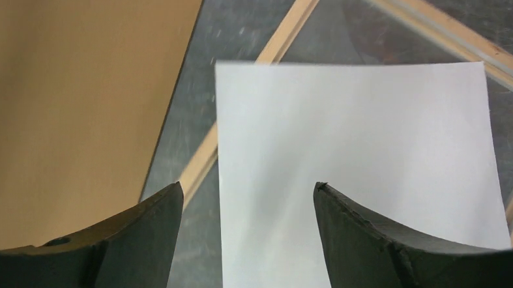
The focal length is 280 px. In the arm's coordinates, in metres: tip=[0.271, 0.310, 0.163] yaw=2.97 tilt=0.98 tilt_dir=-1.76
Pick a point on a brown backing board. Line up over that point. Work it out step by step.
Brown backing board: pixel (80, 58)
Spot straight below the gripper: (245, 186)
Error right in the picture ≈ -0.182 m
Error up in the picture ≈ 0.139 m
Picture right, in the arm's axes = (cos(yaw), sin(yaw)) = (cos(2.97), sin(2.97)) = (-0.985, 0.171)
Picture up, in the arm's axes = (-sin(yaw), cos(yaw)) = (-0.171, -0.985)
Move = error right × picture right + error up × picture up = -0.182 × (-0.985, 0.171) + 0.139 × (-0.171, -0.985) = (0.156, -0.168) m
Target = tip + move = (0.271, 0.310) + (0.156, -0.168) = (0.427, 0.142) m
Distance to move = √(0.156² + (-0.168)²) = 0.229 m
Lined up before the move (within 0.02 m)? 0.229 ≥ 0.02, so no
